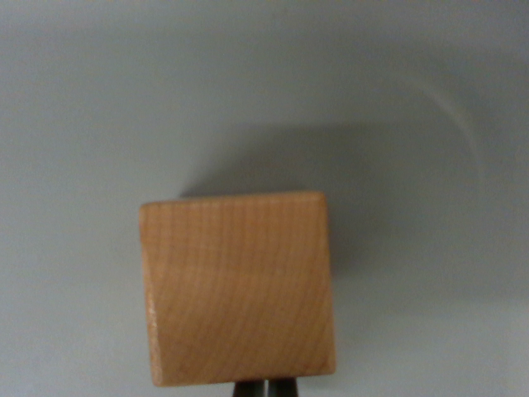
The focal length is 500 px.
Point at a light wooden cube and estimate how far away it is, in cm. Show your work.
Location: (238, 289)
Endpoints: (145, 295), (330, 281)
Size in the image = sqrt((330 - 145)**2 + (295 - 281)**2) = 186 px
Actual size ~ 4.4 cm
Depth = focal length * actual size / size in the image = 500 * 4.4 / 186 = 11.8 cm
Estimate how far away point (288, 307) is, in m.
0.118
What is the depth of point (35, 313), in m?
0.165
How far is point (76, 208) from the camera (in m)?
0.163
